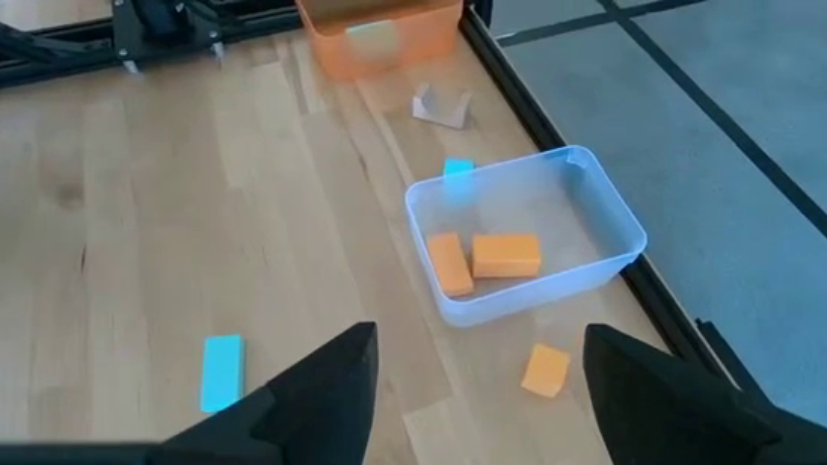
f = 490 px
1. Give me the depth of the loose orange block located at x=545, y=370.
Approximately 39.9 centimetres.
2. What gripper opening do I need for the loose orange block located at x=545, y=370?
The loose orange block located at x=545, y=370: about 3.2 centimetres.
